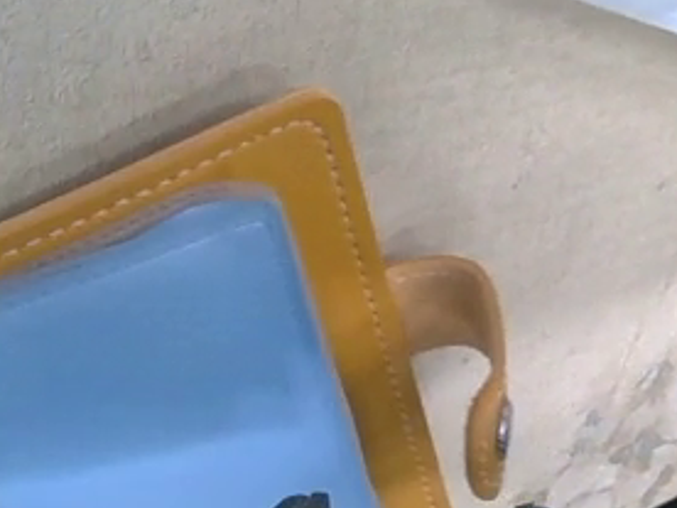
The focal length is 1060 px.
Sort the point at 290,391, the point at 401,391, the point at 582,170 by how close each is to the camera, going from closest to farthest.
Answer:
the point at 290,391
the point at 401,391
the point at 582,170

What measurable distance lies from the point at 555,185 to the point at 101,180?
90mm

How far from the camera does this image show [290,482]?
0.164 metres

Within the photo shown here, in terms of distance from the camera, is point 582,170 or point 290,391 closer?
point 290,391

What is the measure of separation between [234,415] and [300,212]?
0.031m

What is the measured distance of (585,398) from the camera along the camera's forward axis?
245mm

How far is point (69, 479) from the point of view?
0.156m

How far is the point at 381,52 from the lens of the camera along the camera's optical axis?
17.0cm

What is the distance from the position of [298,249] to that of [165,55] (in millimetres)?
32

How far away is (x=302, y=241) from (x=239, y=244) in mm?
19

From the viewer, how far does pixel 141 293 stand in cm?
14.1

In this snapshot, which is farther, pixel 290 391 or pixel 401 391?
pixel 401 391

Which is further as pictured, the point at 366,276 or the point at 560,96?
the point at 560,96

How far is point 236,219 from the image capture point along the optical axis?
140 millimetres

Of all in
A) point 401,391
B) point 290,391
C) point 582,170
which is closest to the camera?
point 290,391

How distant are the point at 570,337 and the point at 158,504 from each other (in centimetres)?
10.6

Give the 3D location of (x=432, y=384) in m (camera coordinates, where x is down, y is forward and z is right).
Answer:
(0.027, 0.213, 0.020)

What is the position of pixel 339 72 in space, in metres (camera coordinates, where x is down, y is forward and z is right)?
(-0.028, 0.168, 0.001)

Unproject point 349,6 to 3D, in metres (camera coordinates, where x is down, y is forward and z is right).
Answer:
(-0.037, 0.163, 0.002)

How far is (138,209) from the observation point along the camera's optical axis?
0.478ft

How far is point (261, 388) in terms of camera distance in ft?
0.501

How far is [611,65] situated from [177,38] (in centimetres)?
8.6

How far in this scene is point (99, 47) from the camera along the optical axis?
14.7 centimetres
